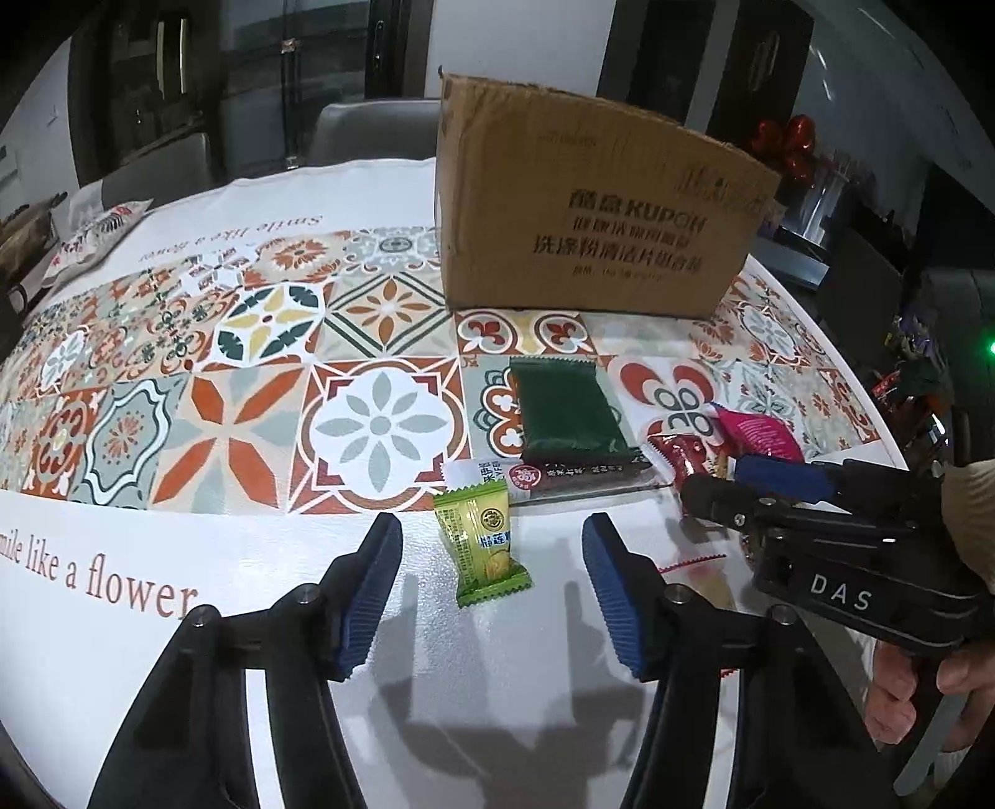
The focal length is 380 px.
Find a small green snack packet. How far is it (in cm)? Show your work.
Location: (471, 515)
Endpoints: (448, 551), (509, 535)
Apparent size = sqrt((509 - 448)^2 + (551 - 535)^2) = 63 px
Real size ≈ 2.5 cm
Depth = focal length * real size / apparent size = 380 * 2.5 / 63 = 15.1 cm
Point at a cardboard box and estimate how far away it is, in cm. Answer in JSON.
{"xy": [571, 200], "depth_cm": 19.3}
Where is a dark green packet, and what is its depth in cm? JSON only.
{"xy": [568, 419], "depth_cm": 17.8}
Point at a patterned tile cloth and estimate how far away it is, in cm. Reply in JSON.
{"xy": [323, 386], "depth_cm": 20.2}
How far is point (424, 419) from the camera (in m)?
0.197
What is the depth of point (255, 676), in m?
0.109
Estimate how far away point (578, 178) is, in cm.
18.1
